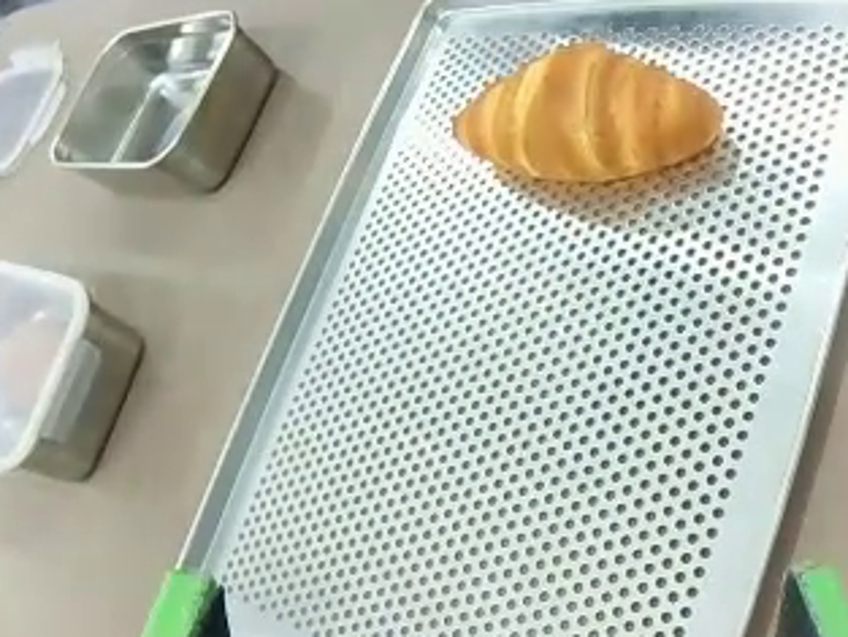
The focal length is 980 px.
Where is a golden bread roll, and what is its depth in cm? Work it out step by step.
Pixel: (589, 109)
Endpoints: (589, 42), (589, 185)
Size in pixels = 185 - 42 = 143 px
Real size ≈ 6.9 cm
Distance from the camera = focal length * real size / size in pixels = 980 * 6.9 / 143 = 47.3 cm
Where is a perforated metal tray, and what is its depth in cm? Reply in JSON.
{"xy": [524, 513], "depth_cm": 42.2}
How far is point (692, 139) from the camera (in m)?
0.43
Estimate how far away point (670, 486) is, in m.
0.39
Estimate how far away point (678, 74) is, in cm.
47.8
